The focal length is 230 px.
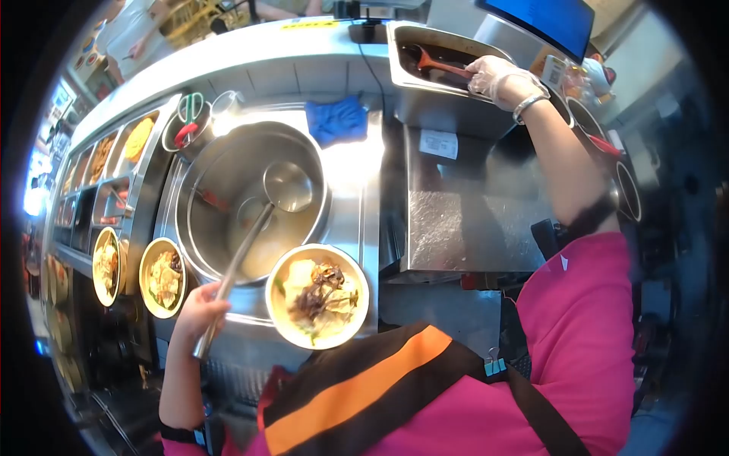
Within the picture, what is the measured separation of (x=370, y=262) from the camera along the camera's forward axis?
0.483m

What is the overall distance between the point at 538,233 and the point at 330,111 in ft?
1.832

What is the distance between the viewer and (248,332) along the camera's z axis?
104.5 centimetres

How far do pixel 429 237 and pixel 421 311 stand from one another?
2.891ft

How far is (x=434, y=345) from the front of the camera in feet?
0.829

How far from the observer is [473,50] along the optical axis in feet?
1.307

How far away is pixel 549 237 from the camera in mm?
223

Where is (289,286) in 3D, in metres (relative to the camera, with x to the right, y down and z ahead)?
(-0.165, 0.084, 0.405)

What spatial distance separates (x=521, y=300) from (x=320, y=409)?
0.904ft

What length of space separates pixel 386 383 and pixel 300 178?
1.978 feet

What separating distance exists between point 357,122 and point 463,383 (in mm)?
597

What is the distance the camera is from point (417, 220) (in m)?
0.405

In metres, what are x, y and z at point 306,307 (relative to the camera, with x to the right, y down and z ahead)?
(-0.126, 0.117, 0.384)

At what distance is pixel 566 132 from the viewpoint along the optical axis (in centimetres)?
18.4

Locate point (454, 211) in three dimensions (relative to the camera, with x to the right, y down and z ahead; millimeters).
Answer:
(139, -54, 412)

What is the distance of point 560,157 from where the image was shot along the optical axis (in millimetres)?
197

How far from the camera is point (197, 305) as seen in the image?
25.2 cm
